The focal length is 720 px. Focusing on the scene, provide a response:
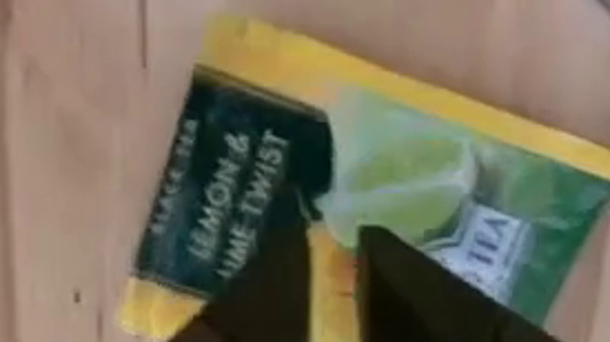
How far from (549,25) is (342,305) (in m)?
0.06

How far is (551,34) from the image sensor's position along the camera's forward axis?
122 mm

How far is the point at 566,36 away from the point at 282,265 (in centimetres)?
6.6

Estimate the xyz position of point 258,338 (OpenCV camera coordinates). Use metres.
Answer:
(-0.005, 0.016, 0.071)

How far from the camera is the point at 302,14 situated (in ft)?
0.41

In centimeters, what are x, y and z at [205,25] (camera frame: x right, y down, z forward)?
(-1.8, -2.6, 12.6)

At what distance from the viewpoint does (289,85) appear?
127 mm

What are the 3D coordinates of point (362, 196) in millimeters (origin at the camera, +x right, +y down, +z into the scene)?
(10, 4, 131)

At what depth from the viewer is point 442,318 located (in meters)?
0.07

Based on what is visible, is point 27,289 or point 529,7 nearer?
point 529,7

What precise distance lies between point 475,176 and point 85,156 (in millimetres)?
72

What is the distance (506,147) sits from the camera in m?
0.13

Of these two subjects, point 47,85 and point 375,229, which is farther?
point 47,85

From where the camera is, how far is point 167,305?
5.51 inches

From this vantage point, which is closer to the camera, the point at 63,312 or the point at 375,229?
the point at 375,229

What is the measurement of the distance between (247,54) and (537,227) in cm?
6.0

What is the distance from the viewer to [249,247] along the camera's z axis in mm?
135

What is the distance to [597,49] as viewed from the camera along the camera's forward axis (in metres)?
0.12

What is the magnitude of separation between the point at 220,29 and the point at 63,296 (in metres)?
0.06

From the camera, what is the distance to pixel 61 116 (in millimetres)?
132
